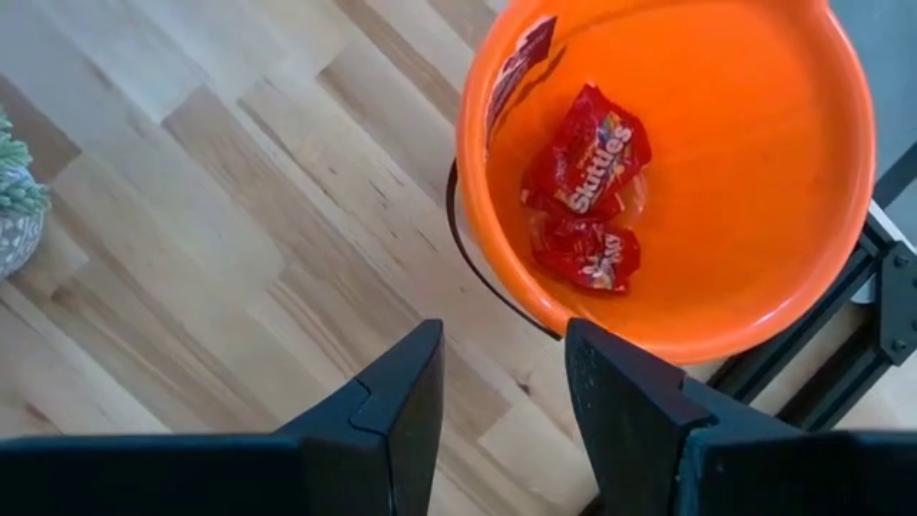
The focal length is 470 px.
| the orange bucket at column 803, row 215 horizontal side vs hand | Right. |
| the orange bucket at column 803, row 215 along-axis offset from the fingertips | 10.1 centimeters. |
